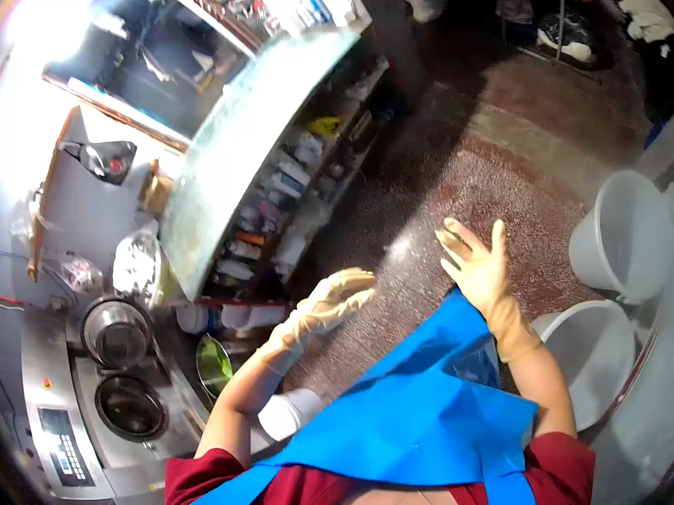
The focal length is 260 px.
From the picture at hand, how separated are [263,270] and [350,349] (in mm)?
680

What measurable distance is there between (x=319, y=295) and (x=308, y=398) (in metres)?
1.234

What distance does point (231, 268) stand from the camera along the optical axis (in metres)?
1.207

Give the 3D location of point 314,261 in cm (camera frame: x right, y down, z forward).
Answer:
(-13.3, 5.2, 151.8)

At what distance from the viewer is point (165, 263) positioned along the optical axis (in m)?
1.487

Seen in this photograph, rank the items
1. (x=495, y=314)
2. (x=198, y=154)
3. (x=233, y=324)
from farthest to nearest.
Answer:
(x=233, y=324) → (x=198, y=154) → (x=495, y=314)

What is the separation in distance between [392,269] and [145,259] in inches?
54.44

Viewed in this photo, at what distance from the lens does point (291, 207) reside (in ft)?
4.115

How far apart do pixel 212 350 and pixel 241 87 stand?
66.64 inches

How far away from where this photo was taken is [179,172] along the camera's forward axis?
130.2cm

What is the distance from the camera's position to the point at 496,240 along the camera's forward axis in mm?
345

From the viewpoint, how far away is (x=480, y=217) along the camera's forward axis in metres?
1.233

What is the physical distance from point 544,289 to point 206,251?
63.29 inches

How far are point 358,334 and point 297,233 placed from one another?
67.0 cm

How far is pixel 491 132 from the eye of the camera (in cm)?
127.4

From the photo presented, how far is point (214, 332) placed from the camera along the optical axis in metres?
1.880

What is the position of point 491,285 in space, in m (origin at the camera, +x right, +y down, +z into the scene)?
(0.241, 0.054, 0.353)

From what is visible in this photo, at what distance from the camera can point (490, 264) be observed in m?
0.357

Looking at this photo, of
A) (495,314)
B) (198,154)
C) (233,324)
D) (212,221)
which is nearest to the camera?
(495,314)

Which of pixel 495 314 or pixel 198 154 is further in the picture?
pixel 198 154

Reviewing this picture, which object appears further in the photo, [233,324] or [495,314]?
[233,324]

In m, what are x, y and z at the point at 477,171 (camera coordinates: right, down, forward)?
(0.801, -0.461, 1.276)
